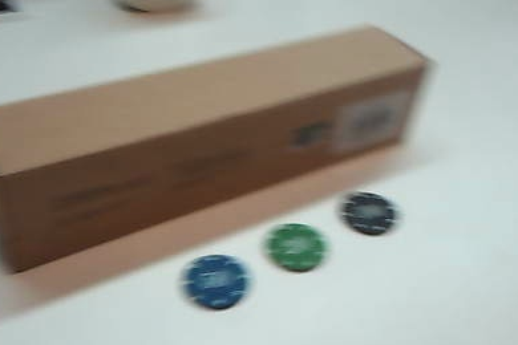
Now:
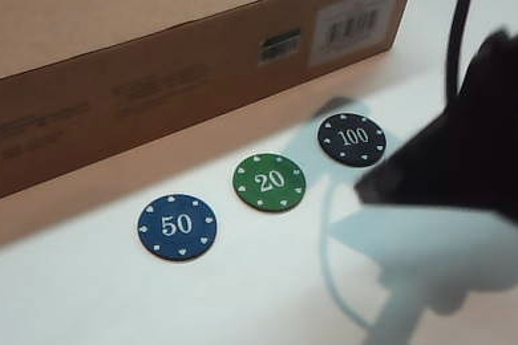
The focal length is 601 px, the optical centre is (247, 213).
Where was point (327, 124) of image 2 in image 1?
[346, 200]
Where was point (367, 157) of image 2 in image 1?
[379, 227]
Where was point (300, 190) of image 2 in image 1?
[321, 253]
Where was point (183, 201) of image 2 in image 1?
[221, 260]
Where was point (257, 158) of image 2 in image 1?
[284, 227]
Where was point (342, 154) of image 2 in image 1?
[358, 225]
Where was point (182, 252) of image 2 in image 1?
[218, 302]
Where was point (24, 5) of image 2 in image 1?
[107, 99]
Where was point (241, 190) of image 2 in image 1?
[270, 252]
